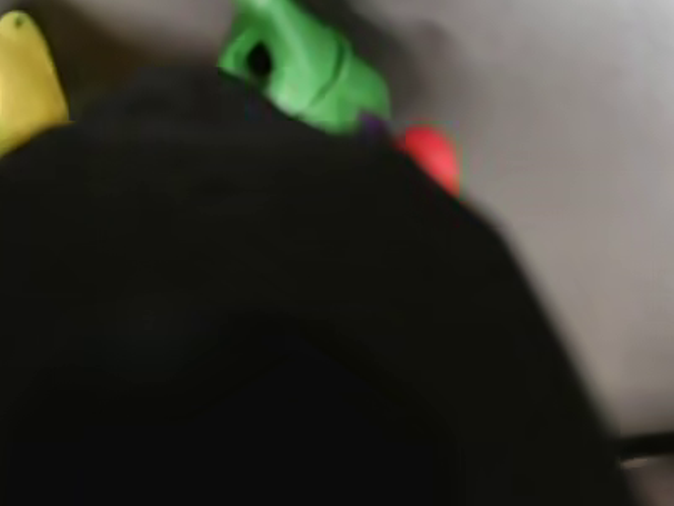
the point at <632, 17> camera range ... 11.8 cm
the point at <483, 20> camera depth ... 12.8 cm
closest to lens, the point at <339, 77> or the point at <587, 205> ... the point at <339, 77>
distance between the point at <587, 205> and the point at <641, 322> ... 6.1 cm
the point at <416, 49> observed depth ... 13.7 cm
